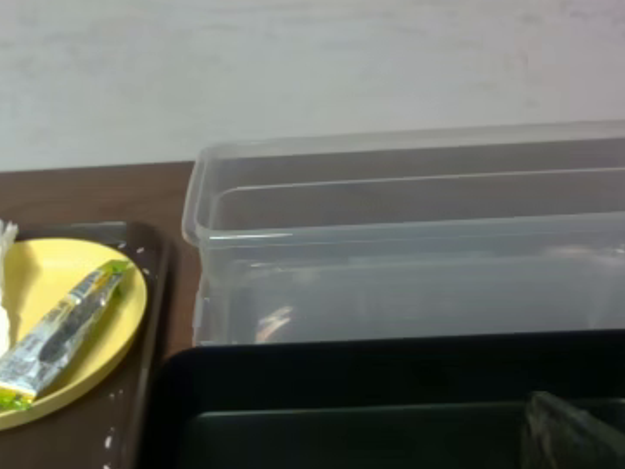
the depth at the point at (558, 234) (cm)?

approx. 28.1 cm

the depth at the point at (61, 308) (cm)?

approx. 33.1 cm

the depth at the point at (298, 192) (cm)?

approx. 38.7 cm

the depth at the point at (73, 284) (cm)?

approx. 38.5 cm

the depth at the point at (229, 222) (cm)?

approx. 37.8 cm

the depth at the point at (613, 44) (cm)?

approx. 58.3 cm

